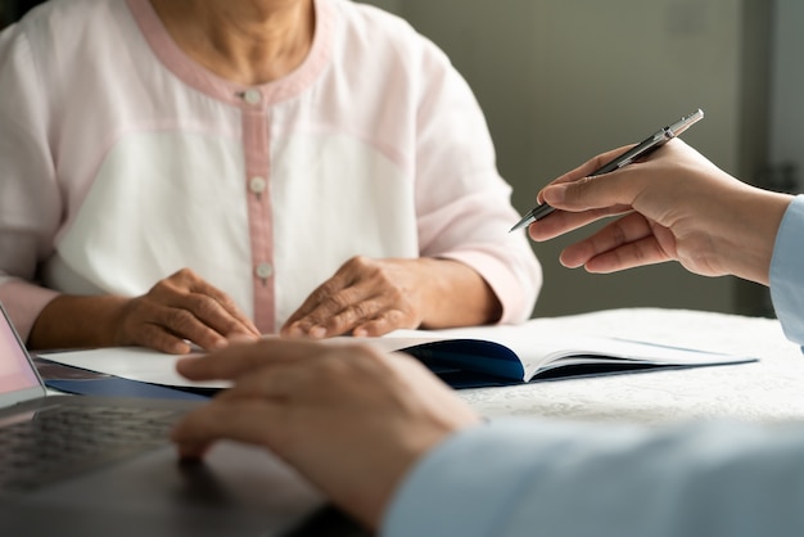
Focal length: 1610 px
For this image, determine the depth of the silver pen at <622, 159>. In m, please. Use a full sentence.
The distance between the lens and the silver pen at <622, 159> is 0.98 m.
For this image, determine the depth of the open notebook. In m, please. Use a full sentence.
The distance between the lens and the open notebook is 0.92 m.
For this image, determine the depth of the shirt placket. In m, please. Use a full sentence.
The distance between the lens and the shirt placket is 1.27 m.
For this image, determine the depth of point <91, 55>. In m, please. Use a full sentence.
The distance between the lens and point <91, 55> is 1.26 m.
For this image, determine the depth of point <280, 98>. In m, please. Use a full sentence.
The distance between the lens and point <280, 98> is 1.29 m.
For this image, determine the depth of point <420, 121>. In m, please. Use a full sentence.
The distance between the lens and point <420, 121> is 1.34 m.
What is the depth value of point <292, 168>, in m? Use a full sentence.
Seen from the camera, point <292, 168> lies at a depth of 1.28 m.
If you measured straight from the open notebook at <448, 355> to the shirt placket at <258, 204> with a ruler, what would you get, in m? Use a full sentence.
The vector from the open notebook at <448, 355> to the shirt placket at <258, 204> has a length of 0.39 m.
